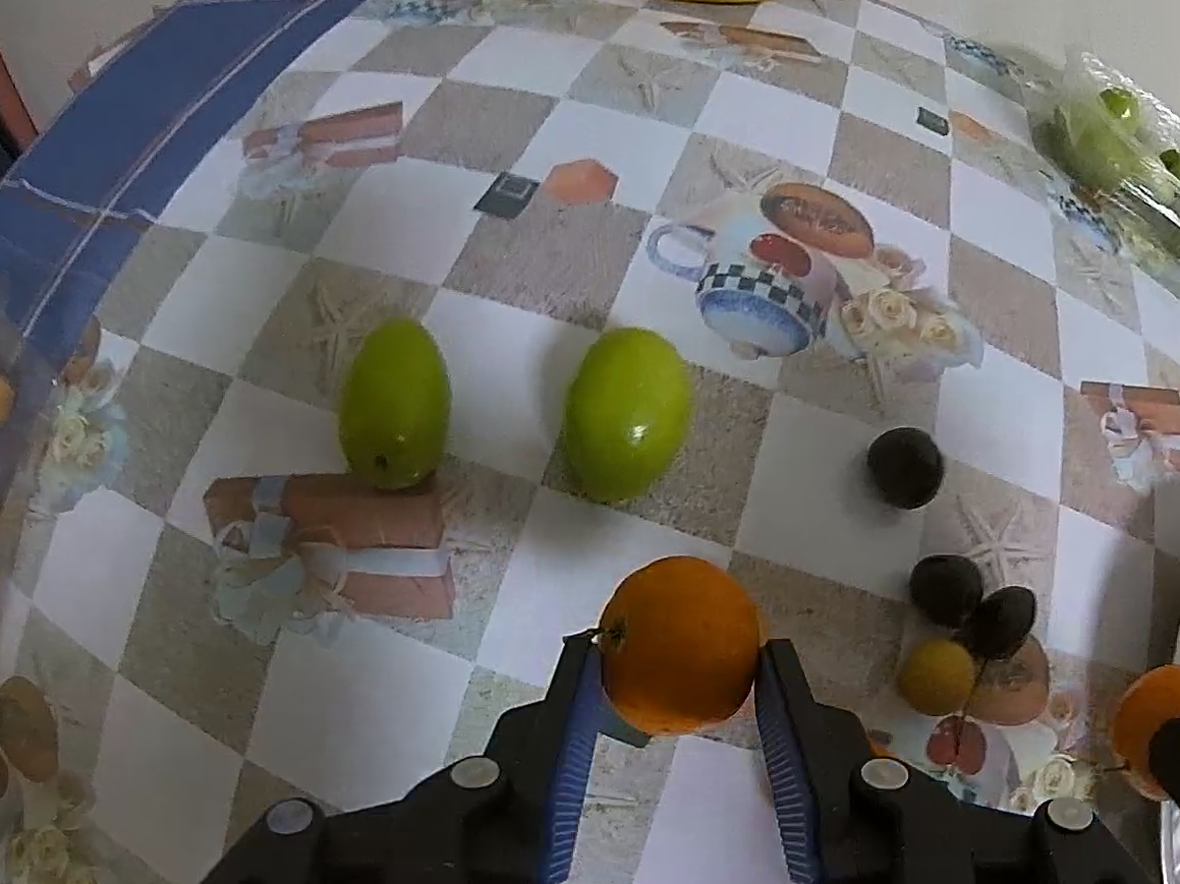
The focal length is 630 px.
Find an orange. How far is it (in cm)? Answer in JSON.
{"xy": [679, 630], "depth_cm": 11.6}
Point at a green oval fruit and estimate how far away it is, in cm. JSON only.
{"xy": [396, 392], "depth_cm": 17.1}
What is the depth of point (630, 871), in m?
0.167
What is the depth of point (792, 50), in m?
0.303
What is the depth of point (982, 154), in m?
0.296
